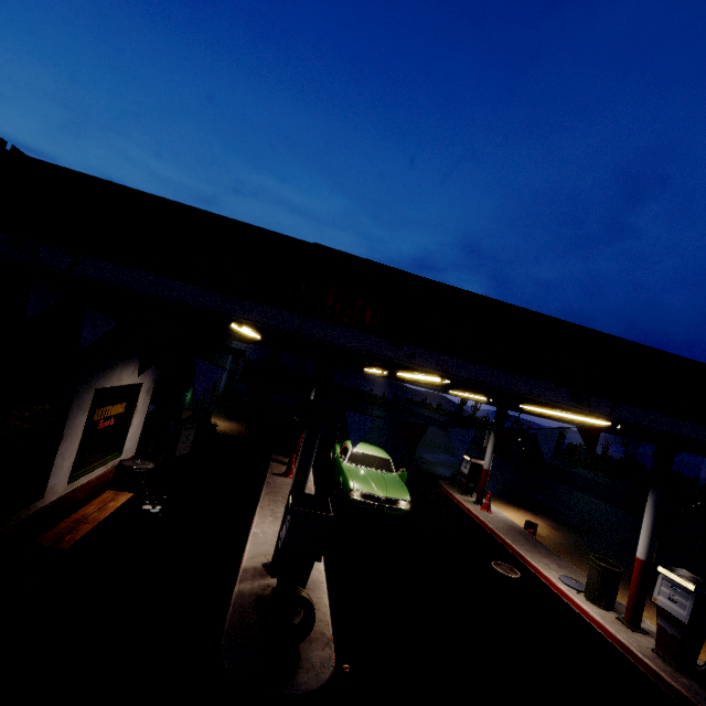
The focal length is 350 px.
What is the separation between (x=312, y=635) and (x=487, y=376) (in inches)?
172

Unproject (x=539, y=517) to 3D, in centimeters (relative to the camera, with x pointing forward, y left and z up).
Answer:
(1411, -747, -659)

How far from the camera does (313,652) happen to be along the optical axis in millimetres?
4574

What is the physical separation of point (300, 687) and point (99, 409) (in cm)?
523

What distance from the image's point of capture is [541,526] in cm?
1311

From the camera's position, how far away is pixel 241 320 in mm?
2975

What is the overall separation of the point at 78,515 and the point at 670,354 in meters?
8.37

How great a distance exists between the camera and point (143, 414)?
26.4 ft

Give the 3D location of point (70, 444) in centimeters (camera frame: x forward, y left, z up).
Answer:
(547, 438, -141)

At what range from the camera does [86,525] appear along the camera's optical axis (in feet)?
18.2

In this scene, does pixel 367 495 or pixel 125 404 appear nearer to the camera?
pixel 125 404

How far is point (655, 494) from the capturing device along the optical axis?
740cm

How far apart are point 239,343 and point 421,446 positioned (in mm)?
15036

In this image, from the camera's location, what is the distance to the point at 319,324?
121 inches

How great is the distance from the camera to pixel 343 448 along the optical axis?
13.2 meters

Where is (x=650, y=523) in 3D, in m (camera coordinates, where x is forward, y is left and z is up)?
(7.37, -6.20, -3.56)

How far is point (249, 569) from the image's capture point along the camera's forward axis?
5.95m

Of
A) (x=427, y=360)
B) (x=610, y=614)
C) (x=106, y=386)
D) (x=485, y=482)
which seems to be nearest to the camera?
(x=427, y=360)

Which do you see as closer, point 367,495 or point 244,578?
point 244,578

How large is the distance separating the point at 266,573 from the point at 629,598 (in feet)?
24.6

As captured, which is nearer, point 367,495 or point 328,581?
point 328,581

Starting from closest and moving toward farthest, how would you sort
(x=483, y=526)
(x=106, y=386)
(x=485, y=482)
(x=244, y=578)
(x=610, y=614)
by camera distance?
(x=244, y=578) → (x=106, y=386) → (x=610, y=614) → (x=483, y=526) → (x=485, y=482)

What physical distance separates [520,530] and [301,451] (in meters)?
9.45
